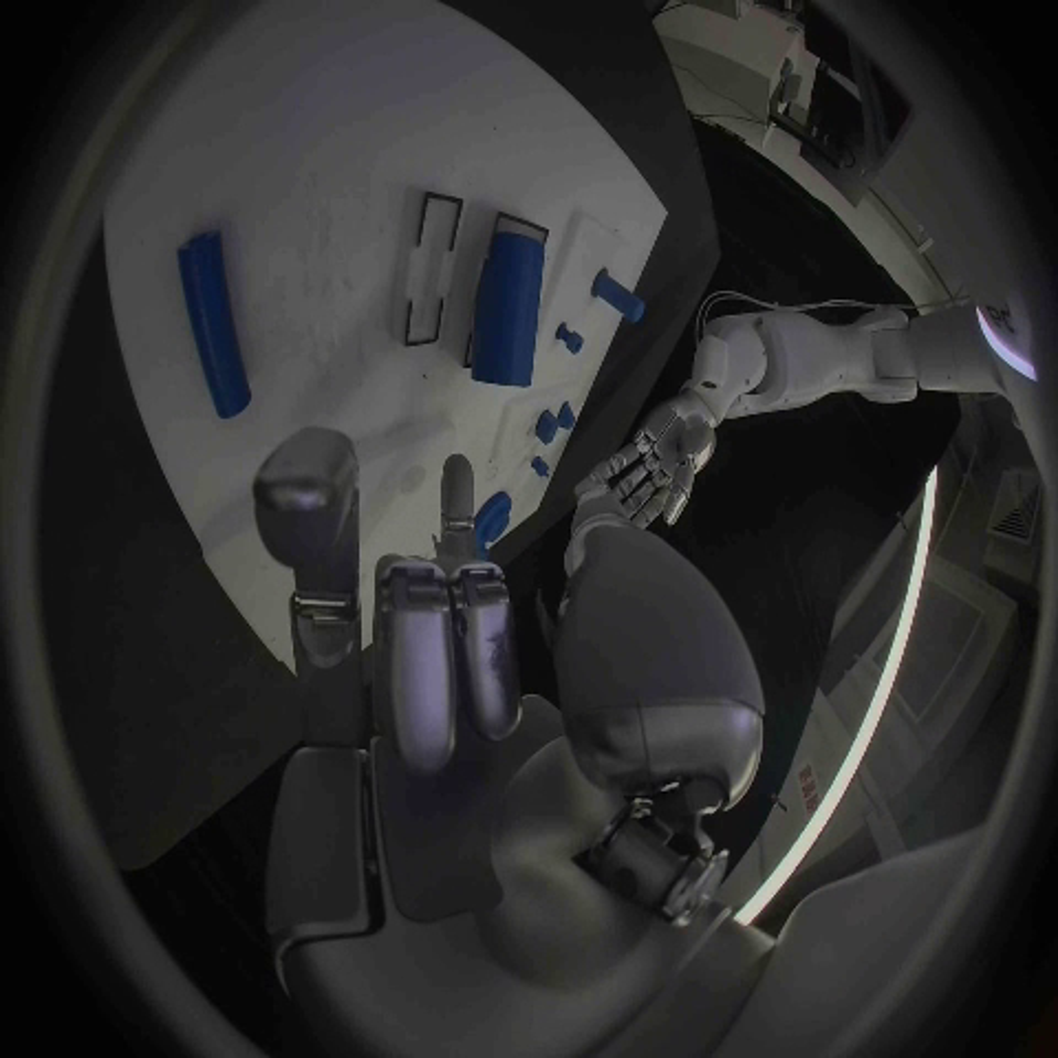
1. Give me the longest visible dimension of the block seen at (510,307). In m, please. Format: JSON
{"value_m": 0.069}
